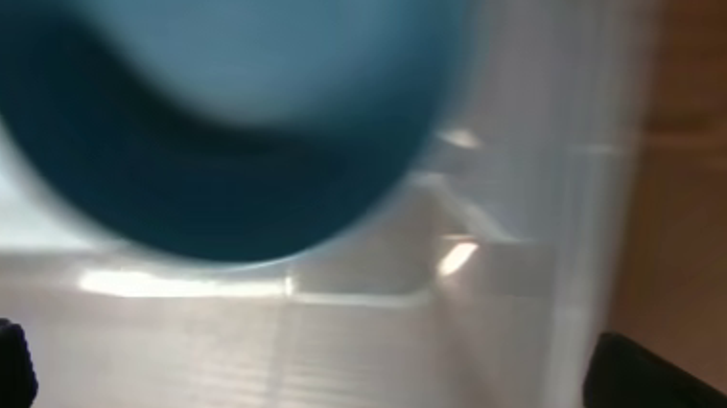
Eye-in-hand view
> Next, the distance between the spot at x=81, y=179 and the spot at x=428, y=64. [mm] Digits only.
138
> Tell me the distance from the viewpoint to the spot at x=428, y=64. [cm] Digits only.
21.8
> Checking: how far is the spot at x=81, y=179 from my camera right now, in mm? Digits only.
230
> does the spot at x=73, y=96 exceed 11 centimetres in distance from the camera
yes
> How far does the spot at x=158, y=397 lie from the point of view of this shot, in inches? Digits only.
13.9
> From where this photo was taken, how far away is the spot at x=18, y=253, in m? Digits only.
0.316
